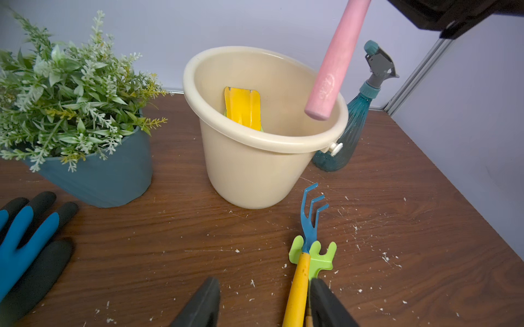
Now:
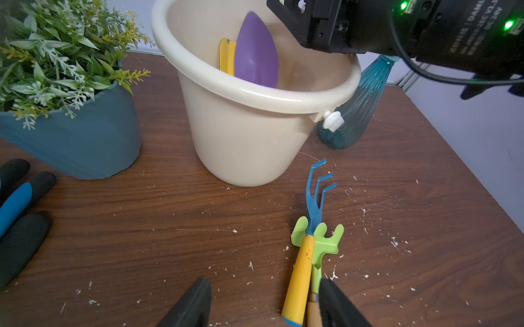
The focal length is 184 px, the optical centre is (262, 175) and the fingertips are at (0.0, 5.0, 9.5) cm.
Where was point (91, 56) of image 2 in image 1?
[119, 109]
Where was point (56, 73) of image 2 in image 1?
[93, 124]
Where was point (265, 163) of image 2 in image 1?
[268, 190]
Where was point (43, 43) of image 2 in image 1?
[87, 104]
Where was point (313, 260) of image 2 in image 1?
[310, 276]
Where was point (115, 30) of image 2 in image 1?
[138, 85]
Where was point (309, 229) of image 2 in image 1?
[305, 247]
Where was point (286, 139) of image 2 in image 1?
[287, 170]
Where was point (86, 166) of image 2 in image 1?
[107, 196]
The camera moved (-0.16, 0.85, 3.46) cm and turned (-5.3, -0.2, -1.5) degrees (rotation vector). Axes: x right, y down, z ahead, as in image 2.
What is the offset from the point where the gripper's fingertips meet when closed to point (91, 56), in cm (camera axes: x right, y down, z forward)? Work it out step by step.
Match in image 1: (119, 109)
Lens distortion: small
Without the rotation = (119, 109) rotated by (5.3, 0.2, 1.5) degrees = (116, 85)
Disparity in y = 85 - 56 = 29 px
Pixels from centre = 85 - 175 = -90 px
Depth = (focal length * move down - pixels from centre * move ahead) / disparity = (184 * 0.85 - (-90) * 3.46) / 29 = (156.4 - (-311.4)) / 29 = 467.8 / 29 = 16.1 cm
Right of the camera ≈ -15.0 cm
Down from the camera ≈ -9.8 cm
From the fingertips = (right, down, depth) - fingertips = (-15.0, -9.8, 16.1) - (0.0, 5.0, 9.5) = (-15.0, -14.8, 6.6) cm
Would closing now pinch that exact spot? no
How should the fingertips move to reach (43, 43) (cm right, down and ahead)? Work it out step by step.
Match in image 1: (87, 104)
Lens distortion: small
Without the rotation = (87, 104) rotated by (5.3, 0.2, 1.5) degrees = (83, 79)
Disparity in x = 83 - 43 = 40 px
Pixels from centre = 83 - 262 = -179 px
Depth = (focal length * move right - pixels from centre * move ahead) / disparity = (184 * (-0.16) - (-179) * 3.46) / 40 = (-29.44 - (-619.34)) / 40 = 589.9 / 40 = 14.7 cm
Right of the camera ≈ -17.4 cm
Down from the camera ≈ -9.9 cm
From the fingertips = (right, down, depth) - fingertips = (-17.4, -9.9, 14.7) - (0.0, 5.0, 9.5) = (-17.4, -14.9, 5.2) cm
Would closing now pinch that exact spot? no
